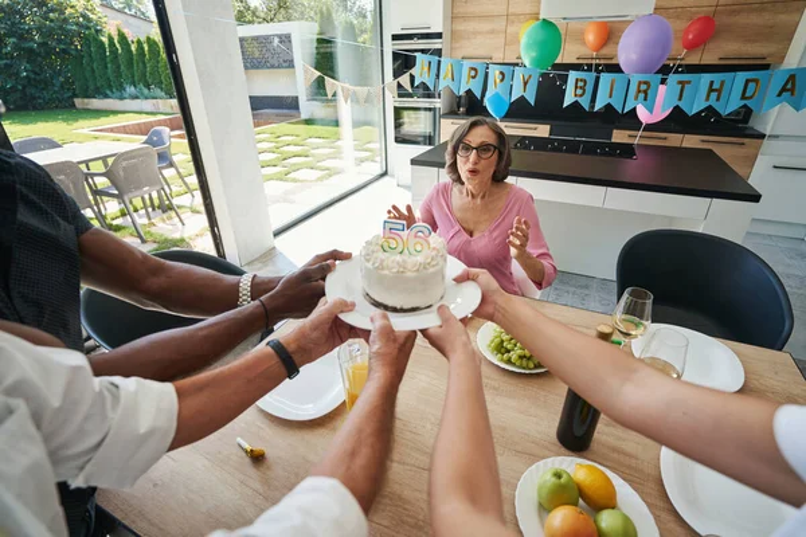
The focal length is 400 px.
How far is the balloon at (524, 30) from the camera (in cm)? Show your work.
Edge pixels: (535, 18), (519, 40)
Actual size ≈ 30.5 cm
Size in pixels = sqrt((535 - 519)^2 + (40 - 18)^2) = 27 px
Depth = focal length * actual size / size in pixels = 400 * 30.5 / 27 = 451.9 cm
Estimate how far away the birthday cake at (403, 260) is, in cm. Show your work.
Edge pixels: (403, 222), (403, 312)
Actual size ≈ 24.9 cm
Size in pixels = 312 - 222 = 90 px
Depth = focal length * actual size / size in pixels = 400 * 24.9 / 90 = 110.7 cm
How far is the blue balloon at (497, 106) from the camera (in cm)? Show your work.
Edge pixels: (486, 96), (506, 113)
Actual size ≈ 21.5 cm
Size in pixels = sqrt((506 - 486)^2 + (113 - 96)^2) = 26 px
Depth = focal length * actual size / size in pixels = 400 * 21.5 / 26 = 330.8 cm
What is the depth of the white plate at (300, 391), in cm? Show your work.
Edge pixels: (256, 405), (339, 361)
Actual size ≈ 25.1 cm
Size in pixels = sqrt((339 - 256)^2 + (405 - 361)^2) = 94 px
Depth = focal length * actual size / size in pixels = 400 * 25.1 / 94 = 106.8 cm
